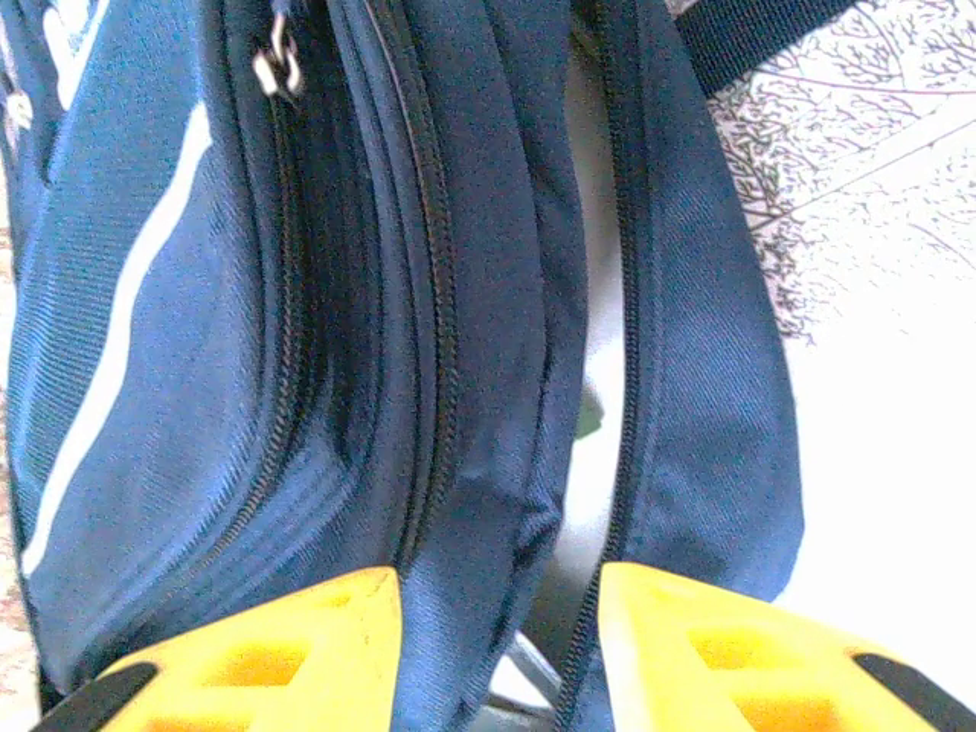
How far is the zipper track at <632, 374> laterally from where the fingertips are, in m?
0.036 meters right
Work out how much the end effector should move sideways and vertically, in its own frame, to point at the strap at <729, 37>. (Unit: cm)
6.1 centimeters right and 8.4 centimeters up
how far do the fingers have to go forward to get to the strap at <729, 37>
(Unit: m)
0.103 meters
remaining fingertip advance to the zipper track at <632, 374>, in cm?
7.0 centimeters
